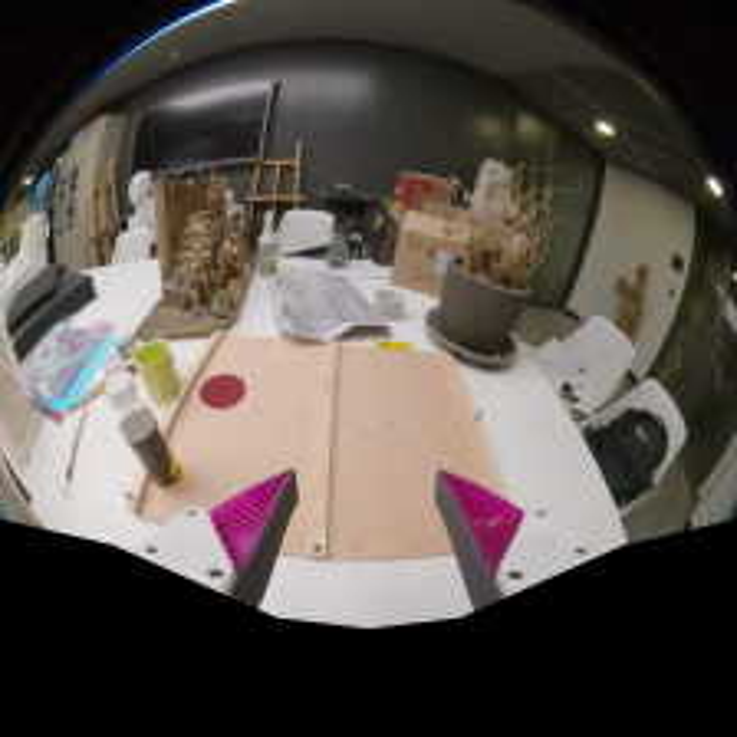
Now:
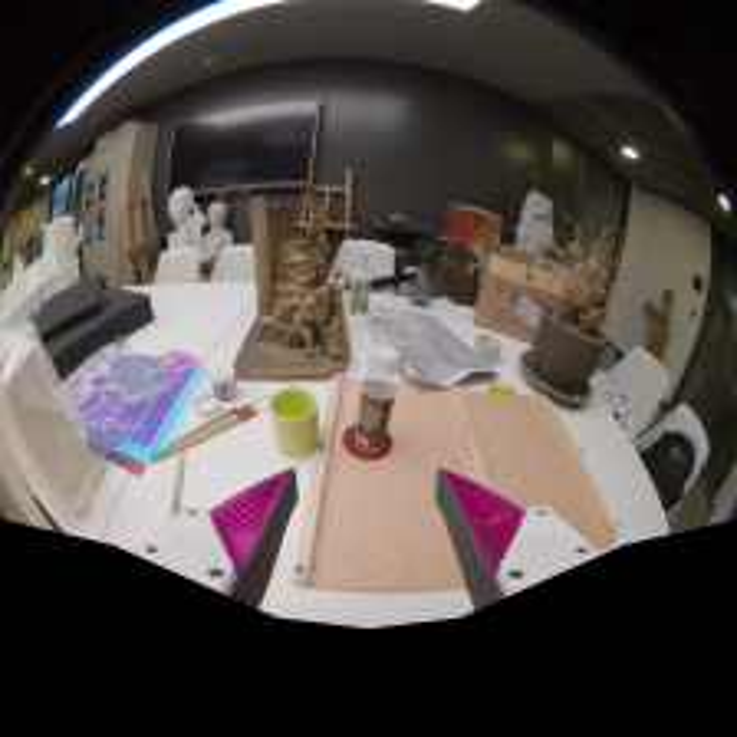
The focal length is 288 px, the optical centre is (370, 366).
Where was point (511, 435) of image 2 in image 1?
[386, 393]
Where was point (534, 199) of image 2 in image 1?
[491, 166]
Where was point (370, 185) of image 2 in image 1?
[320, 157]
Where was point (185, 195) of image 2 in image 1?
[144, 179]
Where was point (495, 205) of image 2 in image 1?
[449, 174]
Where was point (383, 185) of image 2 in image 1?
[333, 157]
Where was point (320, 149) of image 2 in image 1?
[273, 125]
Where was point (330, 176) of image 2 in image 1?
[281, 150]
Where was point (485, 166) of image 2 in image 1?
[441, 135]
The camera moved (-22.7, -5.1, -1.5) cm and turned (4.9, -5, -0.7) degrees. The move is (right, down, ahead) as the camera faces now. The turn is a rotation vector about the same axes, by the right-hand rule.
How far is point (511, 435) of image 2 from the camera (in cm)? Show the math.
Same point in image 1: (386, 393)
Lens distortion: too large to triangulate
Depth by eye ~ 55.7 cm
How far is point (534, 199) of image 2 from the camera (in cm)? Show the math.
Same point in image 1: (491, 166)
Lens distortion: too large to triangulate
Depth by eye ~ 178.2 cm
